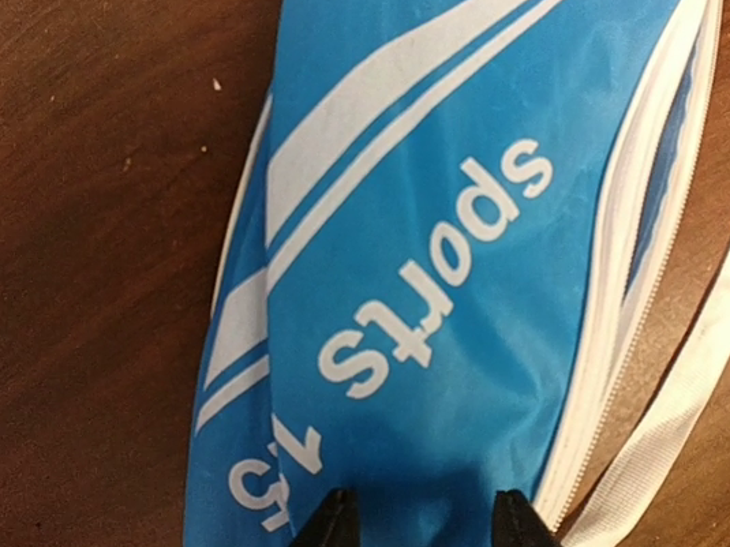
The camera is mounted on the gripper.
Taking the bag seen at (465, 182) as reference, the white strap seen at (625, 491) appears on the right side in the photo.
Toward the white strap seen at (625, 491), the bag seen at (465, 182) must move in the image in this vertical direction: down.
